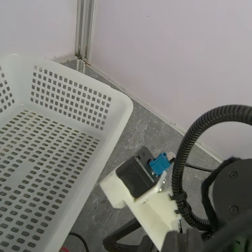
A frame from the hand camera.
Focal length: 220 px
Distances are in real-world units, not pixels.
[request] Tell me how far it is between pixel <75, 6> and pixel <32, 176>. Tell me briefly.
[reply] 45 centimeters or so.
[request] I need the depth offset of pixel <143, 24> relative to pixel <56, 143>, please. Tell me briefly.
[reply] 10 centimeters more distance.
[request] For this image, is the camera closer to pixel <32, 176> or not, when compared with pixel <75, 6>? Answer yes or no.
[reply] yes
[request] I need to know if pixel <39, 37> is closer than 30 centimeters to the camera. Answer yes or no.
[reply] no
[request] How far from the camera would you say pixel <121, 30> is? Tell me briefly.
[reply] Roughly 63 centimeters from the viewpoint.
